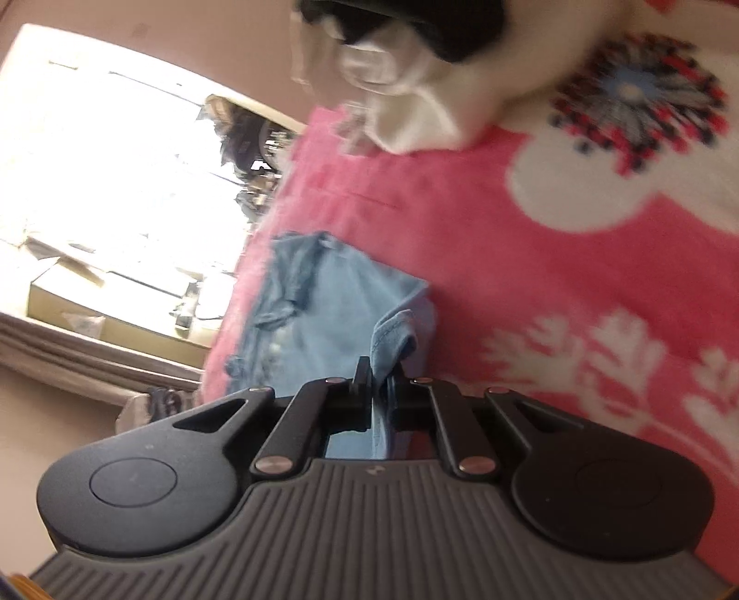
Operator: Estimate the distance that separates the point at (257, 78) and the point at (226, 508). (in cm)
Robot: Around 185.1cm, point to point.
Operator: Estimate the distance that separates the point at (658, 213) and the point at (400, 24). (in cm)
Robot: Around 20.9cm, point to point.
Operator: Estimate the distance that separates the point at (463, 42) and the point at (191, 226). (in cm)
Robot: Around 338.0cm, point to point.
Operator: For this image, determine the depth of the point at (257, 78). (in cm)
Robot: About 140.9cm from the camera.
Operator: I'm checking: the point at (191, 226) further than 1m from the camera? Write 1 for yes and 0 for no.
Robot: 1
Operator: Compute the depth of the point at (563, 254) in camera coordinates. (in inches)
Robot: 6.4in from the camera.
